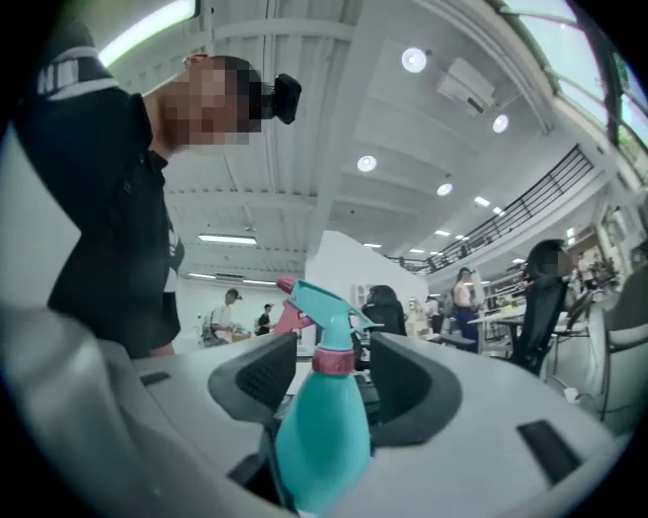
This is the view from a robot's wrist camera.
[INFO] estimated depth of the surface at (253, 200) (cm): 195.2
